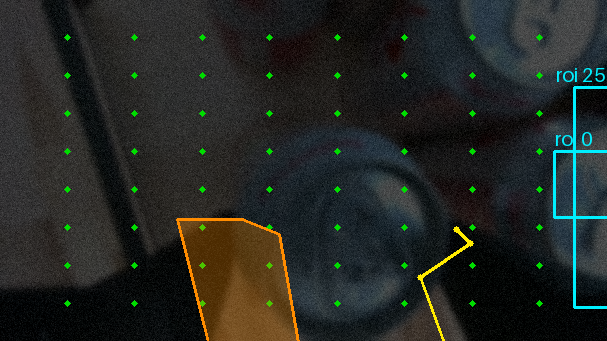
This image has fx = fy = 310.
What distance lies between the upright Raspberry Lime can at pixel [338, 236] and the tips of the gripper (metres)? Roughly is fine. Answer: Roughly 0.03 m.
